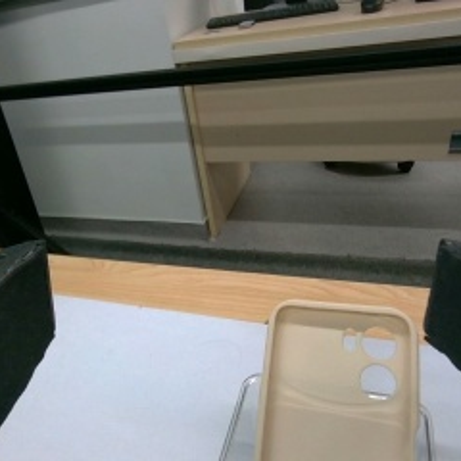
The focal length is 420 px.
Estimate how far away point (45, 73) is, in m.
1.49
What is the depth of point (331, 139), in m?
1.33
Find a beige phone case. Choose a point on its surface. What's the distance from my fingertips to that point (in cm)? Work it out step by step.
Where the fingertips would meet: pixel (235, 254), depth ≈ 11.2 cm
Beige phone case: pixel (340, 367), depth ≈ 23.5 cm
Forward = object depth - fingertip depth = 23.5 - 11.2 = 12.3 cm
Right of the fingertips ≈ 6.9 cm
Down from the fingertips ≈ 7.2 cm
Straight-line distance = √(forward² + right² + down²) = √(12.3² + 6.9² + 7.2²) = 15.8 cm
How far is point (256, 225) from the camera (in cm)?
173.0
